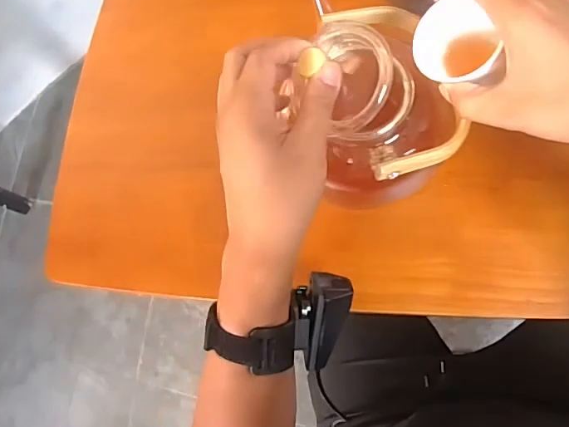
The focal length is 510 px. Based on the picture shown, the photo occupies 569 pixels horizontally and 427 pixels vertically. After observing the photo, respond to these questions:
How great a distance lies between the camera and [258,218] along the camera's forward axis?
29.0 centimetres

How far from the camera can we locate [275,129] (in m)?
0.289

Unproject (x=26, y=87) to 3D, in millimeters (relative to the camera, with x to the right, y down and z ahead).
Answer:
(-814, -390, 1422)

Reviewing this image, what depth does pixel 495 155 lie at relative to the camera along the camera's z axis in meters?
0.404

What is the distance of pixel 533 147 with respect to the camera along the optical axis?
39.6 cm

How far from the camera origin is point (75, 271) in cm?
48.5

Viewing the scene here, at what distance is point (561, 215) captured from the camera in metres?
0.379

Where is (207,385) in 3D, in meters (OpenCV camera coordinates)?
(-0.053, 0.115, 0.328)

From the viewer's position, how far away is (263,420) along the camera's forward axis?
32.2 centimetres

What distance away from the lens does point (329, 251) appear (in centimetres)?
42.4

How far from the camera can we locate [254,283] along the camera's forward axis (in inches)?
11.79

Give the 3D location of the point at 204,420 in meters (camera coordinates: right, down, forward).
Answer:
(-0.058, 0.142, 0.331)
